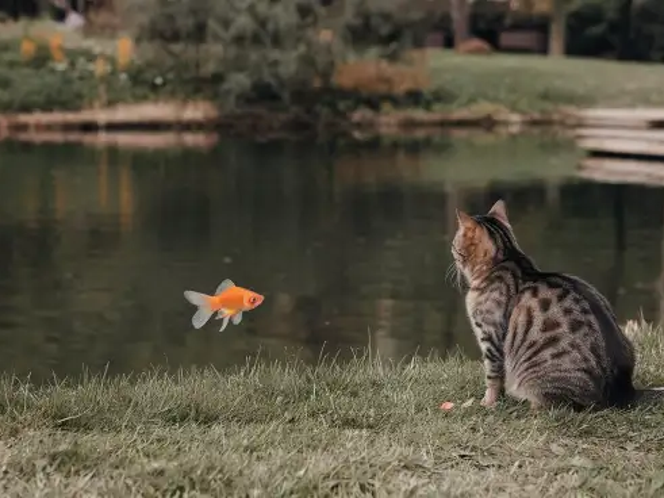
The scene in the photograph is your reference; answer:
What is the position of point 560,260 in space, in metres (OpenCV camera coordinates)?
(1.89, 0.09, 11.48)

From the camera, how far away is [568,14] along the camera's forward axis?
30145 millimetres

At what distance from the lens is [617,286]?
10518mm

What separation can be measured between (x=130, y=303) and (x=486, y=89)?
18317mm

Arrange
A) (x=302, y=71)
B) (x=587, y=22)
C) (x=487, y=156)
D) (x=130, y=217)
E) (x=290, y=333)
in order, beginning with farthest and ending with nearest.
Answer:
(x=587, y=22) > (x=302, y=71) > (x=487, y=156) > (x=130, y=217) > (x=290, y=333)

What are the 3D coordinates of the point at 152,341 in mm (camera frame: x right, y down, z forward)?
(-1111, 573, 8644)

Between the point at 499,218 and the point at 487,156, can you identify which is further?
the point at 487,156

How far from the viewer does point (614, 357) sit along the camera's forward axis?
408cm

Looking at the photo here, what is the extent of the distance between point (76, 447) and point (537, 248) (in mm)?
9045

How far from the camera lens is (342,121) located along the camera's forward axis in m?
26.1

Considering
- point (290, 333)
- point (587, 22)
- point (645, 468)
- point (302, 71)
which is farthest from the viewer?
point (587, 22)

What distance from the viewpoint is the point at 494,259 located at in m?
4.30

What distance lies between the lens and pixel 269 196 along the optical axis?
1561 centimetres

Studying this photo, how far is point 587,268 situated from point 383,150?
10.5 meters

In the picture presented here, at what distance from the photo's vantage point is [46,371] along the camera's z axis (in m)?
7.66

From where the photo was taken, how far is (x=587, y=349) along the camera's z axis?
4059 mm

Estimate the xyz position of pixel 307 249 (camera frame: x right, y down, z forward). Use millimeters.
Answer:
(-212, 6, 12172)

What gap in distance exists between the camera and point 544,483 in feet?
11.1

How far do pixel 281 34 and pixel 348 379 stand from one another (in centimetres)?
2118

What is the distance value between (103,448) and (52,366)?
443 cm

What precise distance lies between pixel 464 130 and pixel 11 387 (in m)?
21.8

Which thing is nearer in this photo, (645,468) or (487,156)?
(645,468)

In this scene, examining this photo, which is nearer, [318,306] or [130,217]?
[318,306]
